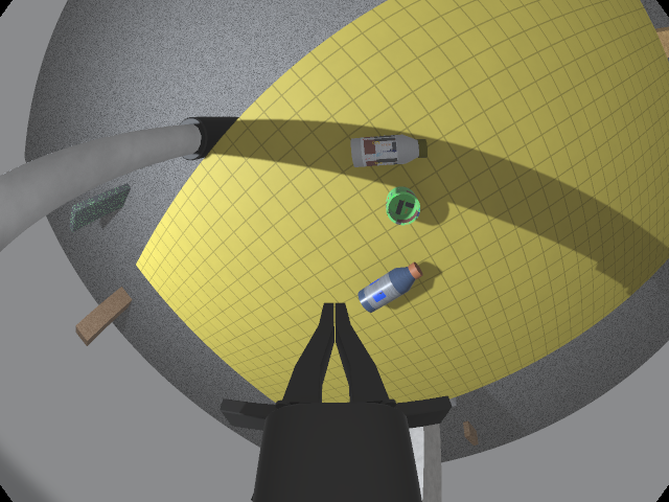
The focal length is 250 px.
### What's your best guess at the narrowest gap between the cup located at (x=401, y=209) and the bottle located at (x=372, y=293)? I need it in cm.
8.2

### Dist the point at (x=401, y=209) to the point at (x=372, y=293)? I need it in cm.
16.1

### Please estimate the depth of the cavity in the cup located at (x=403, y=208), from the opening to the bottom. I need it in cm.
4.0

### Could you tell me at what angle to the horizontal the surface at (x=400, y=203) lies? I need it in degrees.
0

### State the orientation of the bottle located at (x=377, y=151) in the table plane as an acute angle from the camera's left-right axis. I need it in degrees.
8

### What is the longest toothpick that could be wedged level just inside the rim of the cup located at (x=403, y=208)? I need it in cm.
4.7

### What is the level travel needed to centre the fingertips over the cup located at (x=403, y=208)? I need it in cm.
6.0

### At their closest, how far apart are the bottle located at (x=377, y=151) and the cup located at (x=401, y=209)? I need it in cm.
4.0

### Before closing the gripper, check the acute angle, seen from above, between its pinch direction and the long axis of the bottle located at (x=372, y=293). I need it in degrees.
42

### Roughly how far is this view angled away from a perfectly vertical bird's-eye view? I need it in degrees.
28

